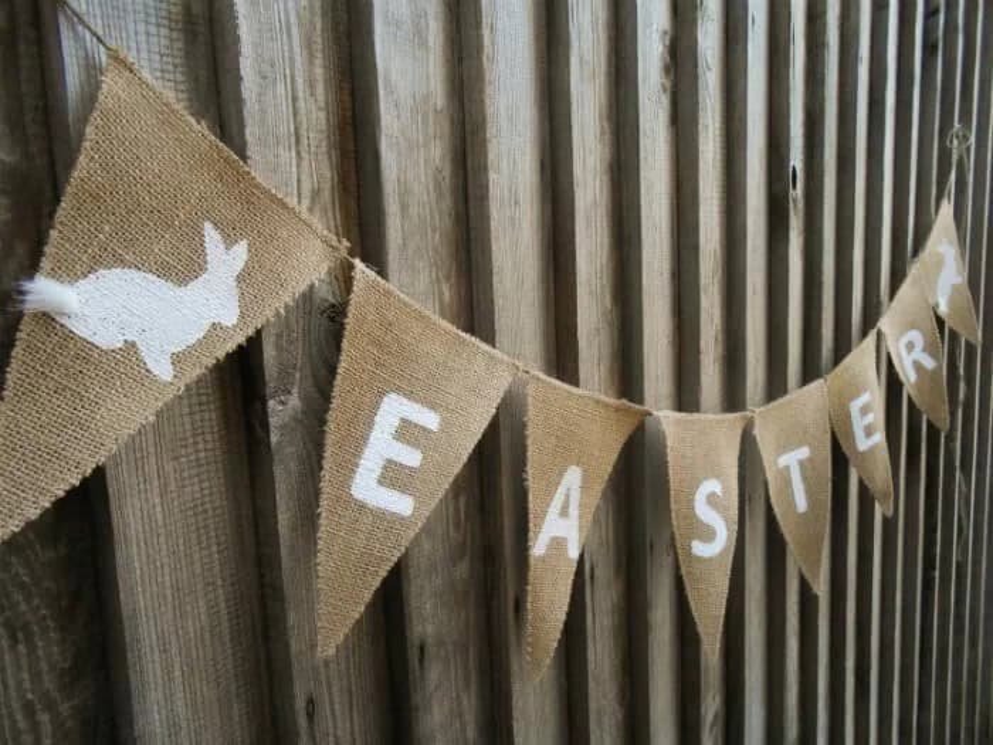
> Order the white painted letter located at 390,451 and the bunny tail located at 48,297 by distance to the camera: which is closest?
The bunny tail, it seems.
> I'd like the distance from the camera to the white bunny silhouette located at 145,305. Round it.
It's roughly 0.42m from the lens.
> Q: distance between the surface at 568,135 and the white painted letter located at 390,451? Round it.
That's roughly 0.27m.
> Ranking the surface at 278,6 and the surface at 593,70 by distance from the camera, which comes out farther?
The surface at 593,70 is further.
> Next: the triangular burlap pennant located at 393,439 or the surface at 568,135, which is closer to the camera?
It's the triangular burlap pennant located at 393,439.
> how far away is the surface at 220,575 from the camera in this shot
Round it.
I'd estimate 0.50m.
